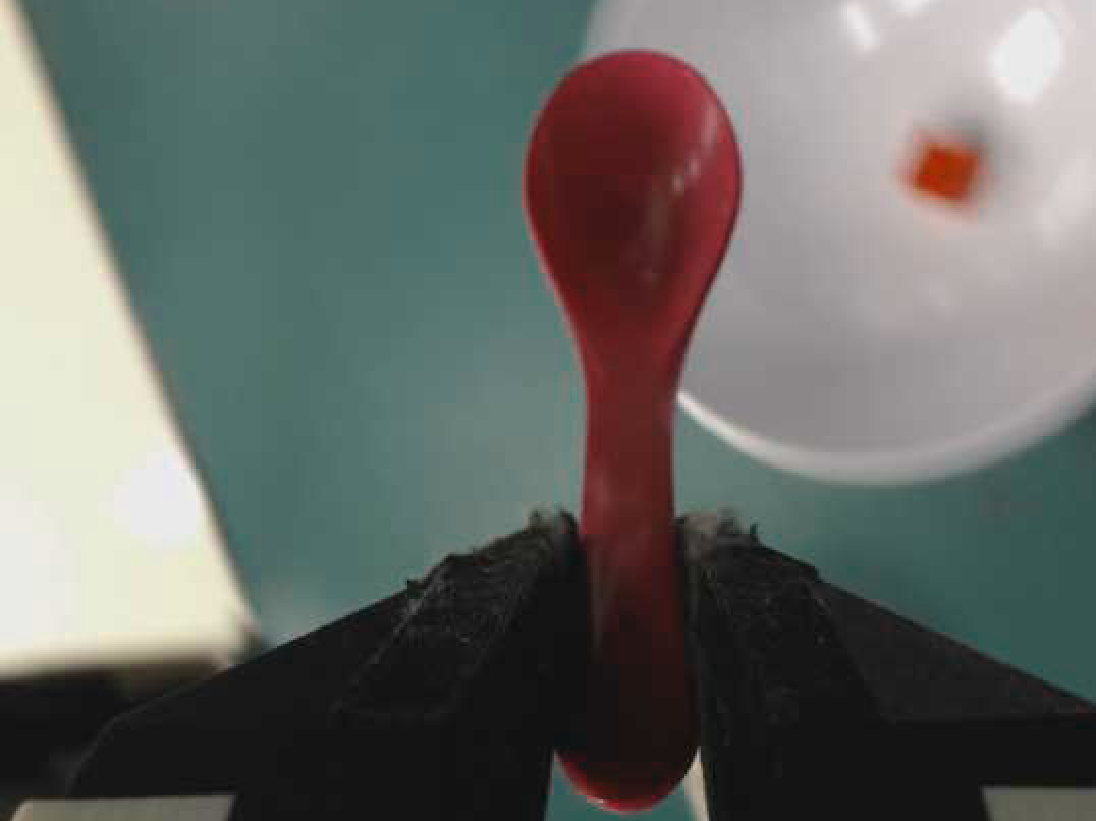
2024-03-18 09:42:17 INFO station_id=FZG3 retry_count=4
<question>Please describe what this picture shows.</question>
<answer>A black gripper holds a red spoon above a teal surface, beside a white bowl containing a small orange-red piece, with a pale cream object at the left.</answer>
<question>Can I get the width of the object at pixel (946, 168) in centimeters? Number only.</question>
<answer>1.5</answer>
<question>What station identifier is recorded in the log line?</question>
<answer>The station identifier is FZG3.</answer>
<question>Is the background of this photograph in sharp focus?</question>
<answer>No, the background is noticeably blurred.</answer>
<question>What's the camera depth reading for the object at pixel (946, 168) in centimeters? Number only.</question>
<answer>30.5</answer>
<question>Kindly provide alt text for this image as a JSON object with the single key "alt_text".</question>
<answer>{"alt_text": "A red spoon held between black gripper fingers, next to a white bowl with a small orange-red item inside."}</answer>
